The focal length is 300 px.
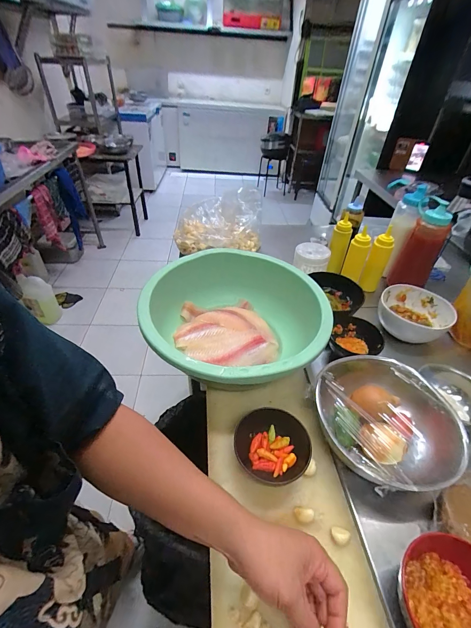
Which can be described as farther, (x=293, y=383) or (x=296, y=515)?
(x=293, y=383)

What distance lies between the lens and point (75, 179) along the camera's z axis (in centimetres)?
221.9

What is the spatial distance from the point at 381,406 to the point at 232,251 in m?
0.420

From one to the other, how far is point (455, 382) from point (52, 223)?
192.6 cm

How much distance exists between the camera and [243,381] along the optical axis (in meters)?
0.432

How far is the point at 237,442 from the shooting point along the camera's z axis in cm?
47.3

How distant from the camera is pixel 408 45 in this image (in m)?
1.549

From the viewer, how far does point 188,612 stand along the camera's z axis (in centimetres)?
68.4

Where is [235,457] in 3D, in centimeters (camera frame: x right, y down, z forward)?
(0.0, 22.1, 45.9)

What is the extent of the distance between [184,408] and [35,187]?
1542 millimetres

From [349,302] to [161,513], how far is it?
57.3cm

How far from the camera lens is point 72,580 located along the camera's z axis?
0.895ft

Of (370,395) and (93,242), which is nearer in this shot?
(370,395)

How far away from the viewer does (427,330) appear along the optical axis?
2.035 feet

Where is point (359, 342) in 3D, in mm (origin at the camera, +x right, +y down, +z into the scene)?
(265, 60, 637)

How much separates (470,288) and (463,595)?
1.827ft

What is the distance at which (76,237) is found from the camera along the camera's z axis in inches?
87.61

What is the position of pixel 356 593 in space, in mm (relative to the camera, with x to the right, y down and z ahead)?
(146, 338, 361)

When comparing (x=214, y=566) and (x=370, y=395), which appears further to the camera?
(x=370, y=395)

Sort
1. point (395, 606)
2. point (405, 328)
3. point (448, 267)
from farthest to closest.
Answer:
point (448, 267), point (405, 328), point (395, 606)

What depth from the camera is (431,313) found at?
69.2cm

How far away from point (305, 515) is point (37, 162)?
6.484 ft

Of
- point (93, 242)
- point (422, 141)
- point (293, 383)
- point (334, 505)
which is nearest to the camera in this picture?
point (334, 505)
